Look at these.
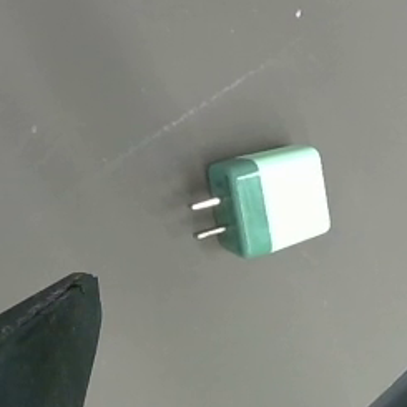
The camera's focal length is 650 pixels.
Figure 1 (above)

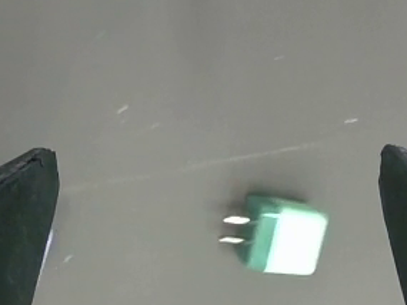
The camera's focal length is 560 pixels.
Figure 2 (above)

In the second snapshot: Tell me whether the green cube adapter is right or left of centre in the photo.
right
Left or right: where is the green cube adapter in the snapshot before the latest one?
right
